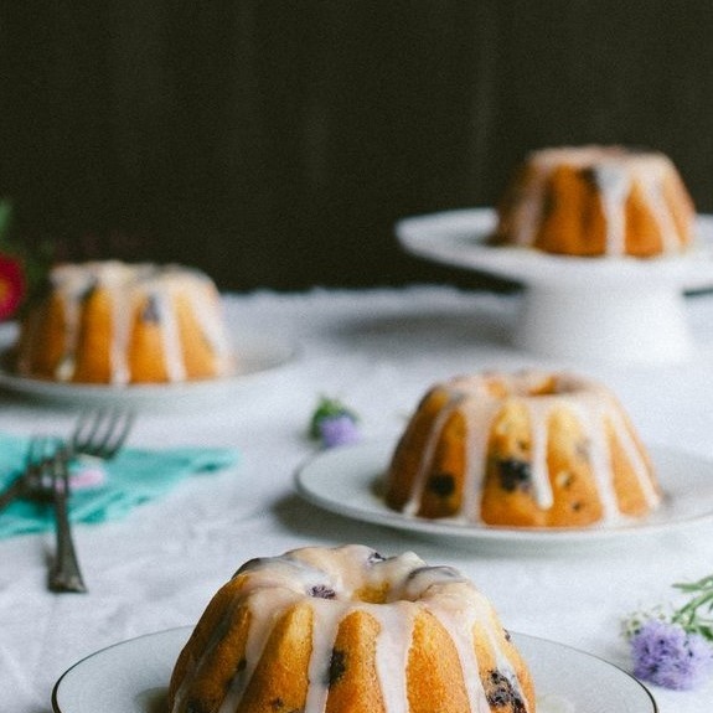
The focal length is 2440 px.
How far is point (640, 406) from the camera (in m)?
1.158
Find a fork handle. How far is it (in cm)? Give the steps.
Location: (65, 548)
Endpoints: (60, 480), (68, 590)
Apparent size = √((68 - 60)² + (590 - 480)²) = 110 px
True size ≈ 3.9 cm
Depth = focal length × true size / apparent size = 2440 × 3.9 / 110 = 86.5 cm
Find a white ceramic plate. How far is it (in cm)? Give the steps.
Location: (156, 657)
Endpoints: (62, 677), (647, 692)
Apparent size = √((647 - 62)² + (692 - 677)²) = 585 px
True size ≈ 17.1 cm
Depth = focal length × true size / apparent size = 2440 × 17.1 / 585 = 71.3 cm
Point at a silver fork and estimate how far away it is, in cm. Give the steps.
Location: (56, 495)
Endpoints: (40, 437), (70, 590)
Apparent size = √((70 - 40)² + (590 - 437)²) = 156 px
True size ≈ 6.1 cm
Depth = focal length × true size / apparent size = 2440 × 6.1 / 156 = 95.4 cm
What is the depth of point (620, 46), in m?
1.601
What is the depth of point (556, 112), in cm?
161.4
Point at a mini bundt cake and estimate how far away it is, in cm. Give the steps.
Location: (349, 641)
Endpoints: (190, 639), (512, 644)
Apparent size = √((512 - 190)² + (644 - 639)²) = 322 px
True size ≈ 9.1 cm
Depth = focal length × true size / apparent size = 2440 × 9.1 / 322 = 69.0 cm
